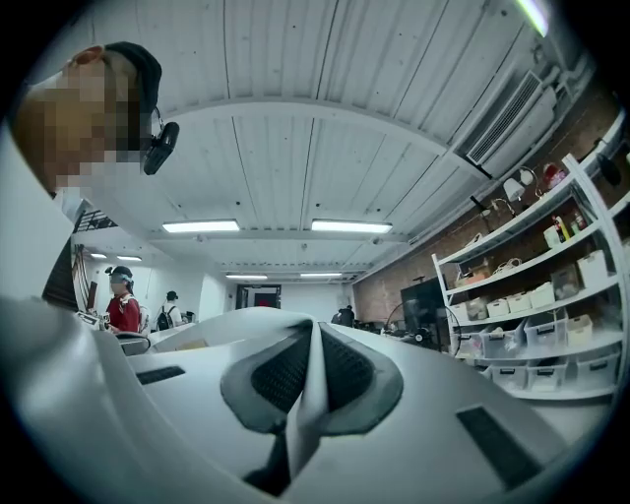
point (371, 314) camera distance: 451.4 centimeters
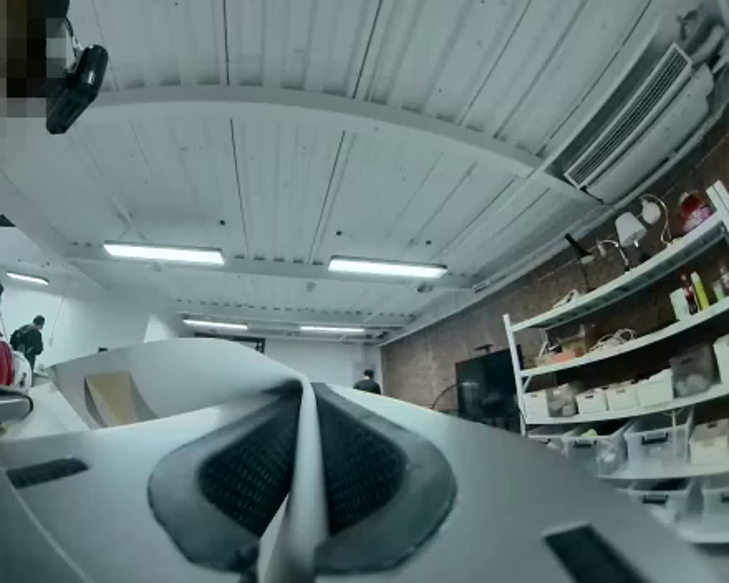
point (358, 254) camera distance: 290.8 centimeters
